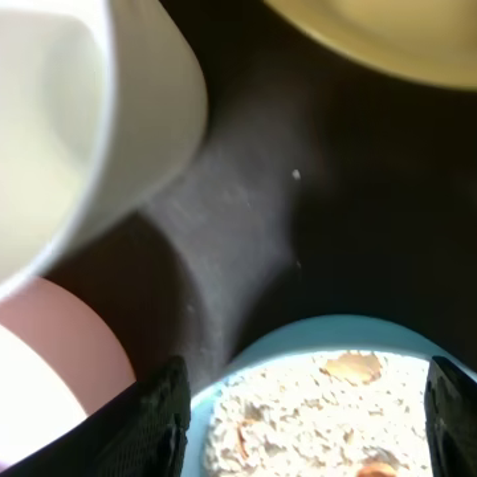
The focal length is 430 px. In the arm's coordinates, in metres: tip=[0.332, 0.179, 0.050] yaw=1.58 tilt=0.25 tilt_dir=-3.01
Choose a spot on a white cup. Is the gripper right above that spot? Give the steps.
White cup: at (45, 92)
Going straight down, the gripper lands at: (307, 307)
Gap right in the picture: about -0.083 m
Gap up in the picture: about 0.071 m
Picture right, in the arm's axes = (cos(yaw), sin(yaw)) = (cos(1.58), sin(1.58)) = (-0.009, 1.000)
Picture up, in the arm's axes = (-sin(yaw), cos(yaw)) = (-1.000, -0.009)
Move = gap right * picture right + gap up * picture up = -0.083 * (-0.009, 1.000) + 0.071 * (-1.000, -0.009) = (-0.070, -0.084) m
Goal = tip + move = (0.332, 0.179) + (-0.070, -0.084) = (0.262, 0.095) m
Length of the move = sqrt((-0.070)^2 + (-0.084)^2) = 0.109 m
Lined up (within 0.02 m)? 0.109 >= 0.02, so no
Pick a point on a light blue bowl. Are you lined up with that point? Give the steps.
Light blue bowl: at (339, 331)
Going straight down, the gripper lands at: (307, 307)
Gap right in the picture: about 0.011 m
Gap up in the picture: about -0.006 m
Picture right, in the arm's axes = (cos(yaw), sin(yaw)) = (cos(1.58), sin(1.58)) = (-0.009, 1.000)
Picture up, in the arm's axes = (-sin(yaw), cos(yaw)) = (-1.000, -0.009)
Move = gap right * picture right + gap up * picture up = 0.011 * (-0.009, 1.000) + (-0.006) * (-1.000, -0.009) = (0.006, 0.011) m
Goal = tip + move = (0.332, 0.179) + (0.006, 0.011) = (0.338, 0.190) m
Length of the move = sqrt(0.006^2 + 0.011^2) = 0.013 m
Lined up (within 0.02 m)? 0.013 < 0.02, so yes
